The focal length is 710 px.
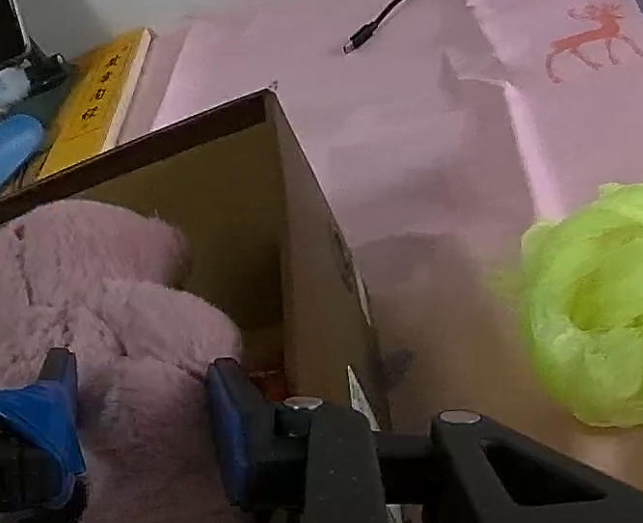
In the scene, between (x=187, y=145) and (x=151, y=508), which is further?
(x=187, y=145)

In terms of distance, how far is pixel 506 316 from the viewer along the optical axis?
26.7 centimetres

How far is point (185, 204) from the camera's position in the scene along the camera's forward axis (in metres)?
0.266

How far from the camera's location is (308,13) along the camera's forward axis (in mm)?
511

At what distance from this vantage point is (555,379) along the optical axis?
0.195 metres

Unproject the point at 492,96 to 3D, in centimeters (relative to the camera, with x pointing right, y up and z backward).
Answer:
(9.0, 8.2, -35.6)

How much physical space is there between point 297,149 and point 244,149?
2.1 cm

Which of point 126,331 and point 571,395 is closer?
point 126,331

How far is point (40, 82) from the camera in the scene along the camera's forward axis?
58.4cm

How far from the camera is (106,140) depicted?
48.3 cm

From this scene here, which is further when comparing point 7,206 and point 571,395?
point 7,206

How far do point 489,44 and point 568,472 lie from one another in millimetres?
344

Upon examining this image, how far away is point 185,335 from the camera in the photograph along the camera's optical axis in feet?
0.465

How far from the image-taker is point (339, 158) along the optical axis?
37.7 centimetres

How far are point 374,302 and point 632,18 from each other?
0.222 metres

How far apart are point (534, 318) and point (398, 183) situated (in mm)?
155

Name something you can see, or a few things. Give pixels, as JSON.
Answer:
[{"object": "lime mesh ball", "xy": [630, 299]}, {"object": "pink plush bear", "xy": [91, 280]}, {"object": "open cardboard box", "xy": [303, 241]}]

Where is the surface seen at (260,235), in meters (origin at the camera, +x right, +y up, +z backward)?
(-0.023, 0.010, -0.276)
